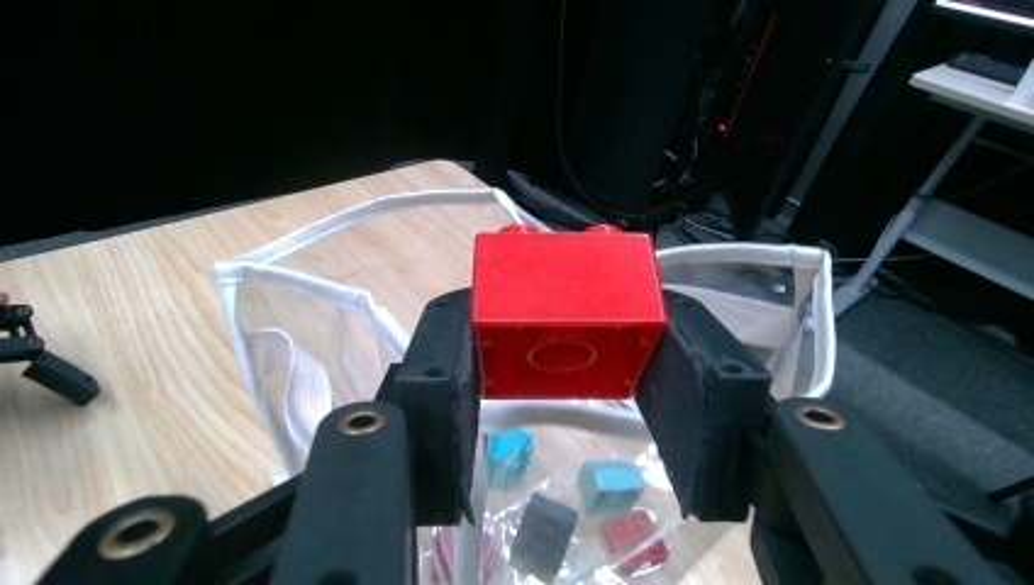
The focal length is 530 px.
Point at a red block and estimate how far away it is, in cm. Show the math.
Position in the image: (569, 318)
Opposite edges: (471, 313), (664, 313)
Apparent span = 664 - 471 = 193 px
Actual span ≈ 3.3 cm
Distance = focal length · actual span / apparent span = 530 · 3.3 / 193 = 9.1 cm
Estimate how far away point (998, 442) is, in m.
1.405
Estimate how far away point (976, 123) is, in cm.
142.2
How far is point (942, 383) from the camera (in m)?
1.553
